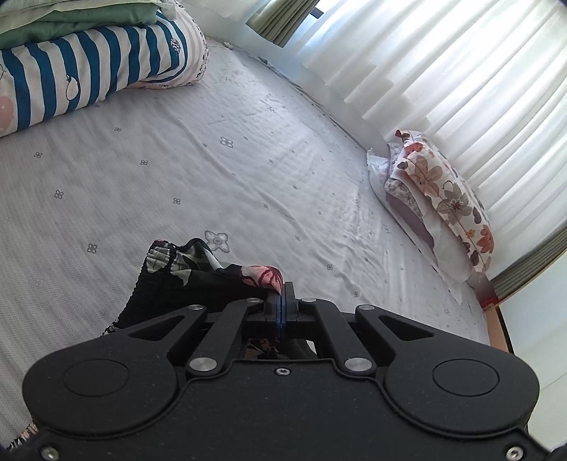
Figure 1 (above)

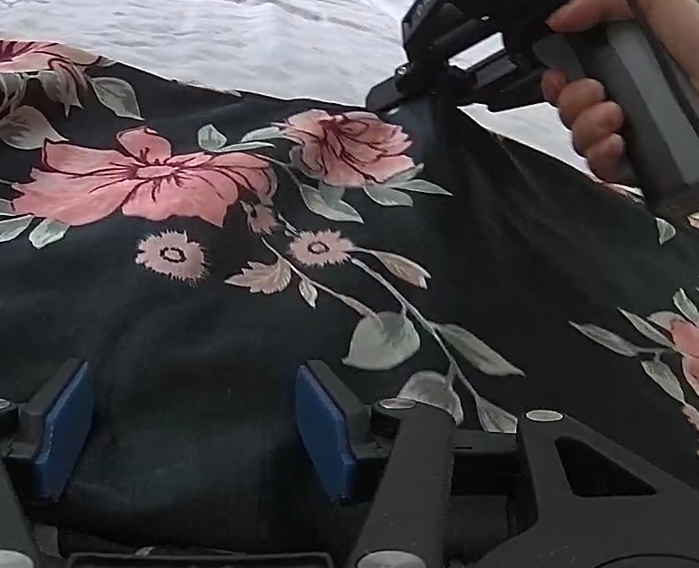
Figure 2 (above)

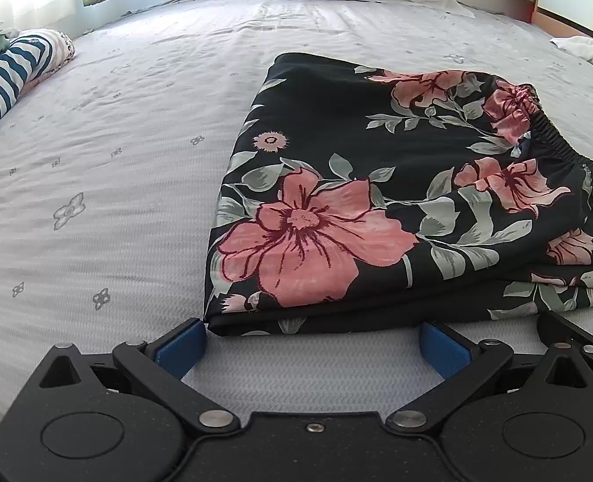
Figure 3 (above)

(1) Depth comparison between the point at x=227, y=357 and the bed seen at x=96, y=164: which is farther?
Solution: the bed seen at x=96, y=164
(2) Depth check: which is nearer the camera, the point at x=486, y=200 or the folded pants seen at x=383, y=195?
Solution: the point at x=486, y=200
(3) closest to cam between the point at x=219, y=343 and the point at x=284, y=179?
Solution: the point at x=219, y=343
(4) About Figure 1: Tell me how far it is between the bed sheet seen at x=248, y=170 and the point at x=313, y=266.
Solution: 226 millimetres
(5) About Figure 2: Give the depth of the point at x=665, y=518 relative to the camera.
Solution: 72 millimetres
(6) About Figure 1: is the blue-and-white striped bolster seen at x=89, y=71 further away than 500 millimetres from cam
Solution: no
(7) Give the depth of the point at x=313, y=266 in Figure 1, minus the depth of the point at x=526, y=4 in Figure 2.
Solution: 187 millimetres
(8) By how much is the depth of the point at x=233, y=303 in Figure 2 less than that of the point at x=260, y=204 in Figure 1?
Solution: 283 millimetres
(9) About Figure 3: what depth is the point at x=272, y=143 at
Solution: 234 millimetres
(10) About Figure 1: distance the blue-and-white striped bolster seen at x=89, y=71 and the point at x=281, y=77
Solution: 1190 millimetres
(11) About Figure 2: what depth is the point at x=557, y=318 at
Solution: 255 millimetres
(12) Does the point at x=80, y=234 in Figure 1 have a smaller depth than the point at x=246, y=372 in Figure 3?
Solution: no
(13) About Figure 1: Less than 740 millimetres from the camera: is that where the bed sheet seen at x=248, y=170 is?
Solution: yes
